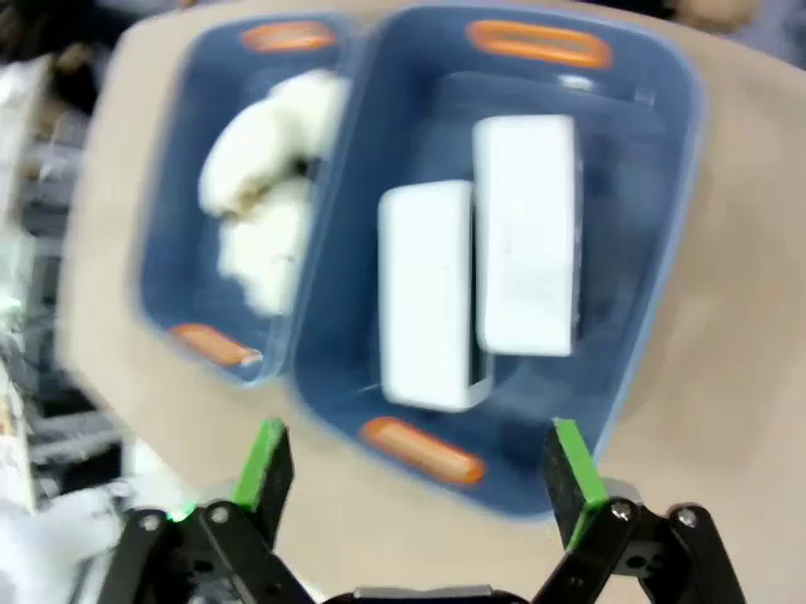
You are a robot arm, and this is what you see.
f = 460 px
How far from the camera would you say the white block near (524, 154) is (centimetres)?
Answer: About 23.5 cm from the camera.
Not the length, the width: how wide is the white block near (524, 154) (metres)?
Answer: About 0.056 m across.
